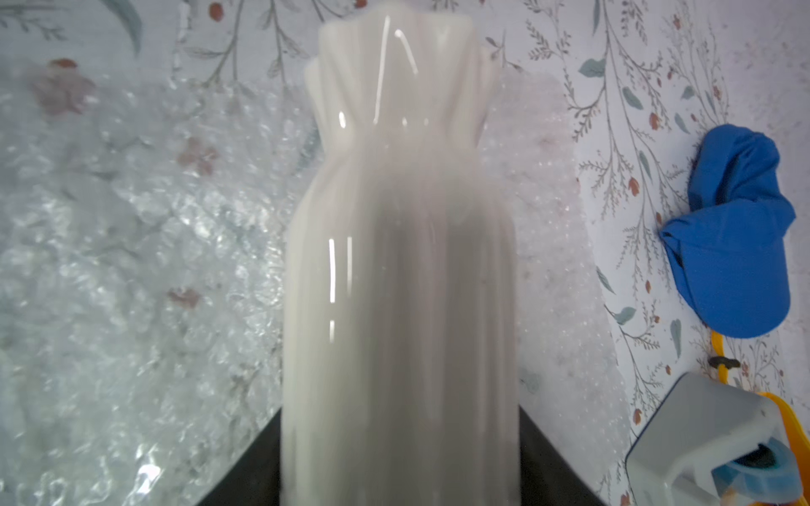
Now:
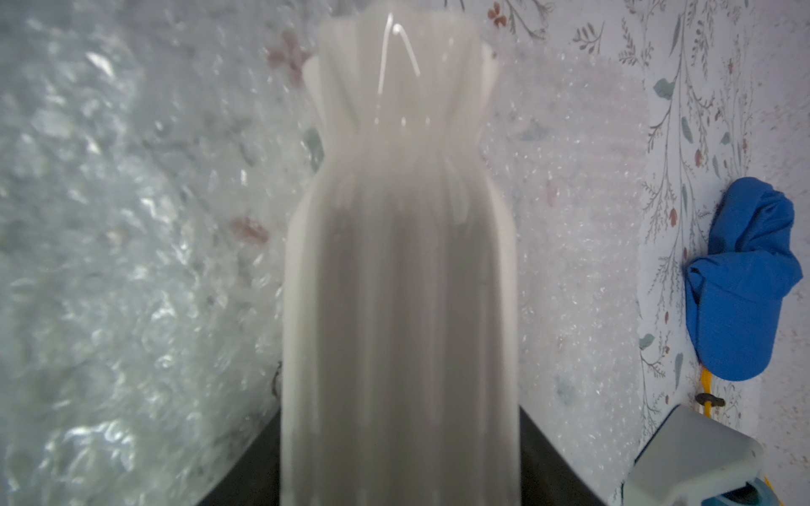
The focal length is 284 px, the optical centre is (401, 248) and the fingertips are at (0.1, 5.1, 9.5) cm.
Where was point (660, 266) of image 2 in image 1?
[627, 237]
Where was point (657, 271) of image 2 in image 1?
[624, 243]
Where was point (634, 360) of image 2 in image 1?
[606, 336]
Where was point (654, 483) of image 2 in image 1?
[658, 458]
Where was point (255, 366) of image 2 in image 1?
[205, 397]
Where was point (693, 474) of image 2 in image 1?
[700, 443]
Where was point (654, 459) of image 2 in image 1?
[660, 433]
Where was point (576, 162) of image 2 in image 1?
[491, 166]
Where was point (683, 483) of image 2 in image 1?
[689, 453]
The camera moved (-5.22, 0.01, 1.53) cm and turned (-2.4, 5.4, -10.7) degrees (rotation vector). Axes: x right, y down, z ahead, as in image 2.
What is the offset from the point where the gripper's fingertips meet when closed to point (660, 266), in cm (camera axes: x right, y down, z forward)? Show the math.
Same point in image 1: (627, 237)
Lens distortion: small
Corrected for the turn = (627, 237) rotated by (2.4, -5.4, 10.7) degrees = (586, 263)
Shift in x = 586 - 660 = -74 px
Pixels from centre = 586 - 401 = 185 px
Depth = (focal length * move right - pixels from centre * move ahead) / shift = (284 * (-5.22) - 185 * 1.53) / (-74) = (-1482.48 - 283.05) / (-74) = -1765.53 / (-74) = 23.9 cm
Right of the camera = (x - centre x) * depth / focal length = (660 - 401) * 23.9 / 284 = 21.8 cm
Down from the camera = (y - centre y) * depth / focal length = (266 - 248) * 23.9 / 284 = 1.5 cm
From the fingertips = (right, down, depth) - fingertips = (21.8, 1.5, 23.9) - (0.1, 5.1, 9.5) = (21.7, -3.6, 14.4) cm
Between the fingers? no
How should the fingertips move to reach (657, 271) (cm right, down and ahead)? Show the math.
Same point in image 1: (624, 243)
Lens distortion: small
Corrected for the turn = (624, 243) rotated by (2.4, -5.4, 10.7) degrees = (582, 268)
Shift in x = 582 - 657 = -75 px
Pixels from centre = 582 - 401 = 181 px
Depth = (focal length * move right - pixels from centre * move ahead) / shift = (284 * (-5.22) - 181 * 1.53) / (-75) = (-1482.48 - 276.93) / (-75) = -1759.41 / (-75) = 23.5 cm
Right of the camera: about 21.3 cm
Down from the camera: about 1.8 cm
From the fingertips = (right, down, depth) - fingertips = (21.3, 1.8, 23.5) - (0.1, 5.1, 9.5) = (21.2, -3.3, 14.0) cm
Between the fingers? no
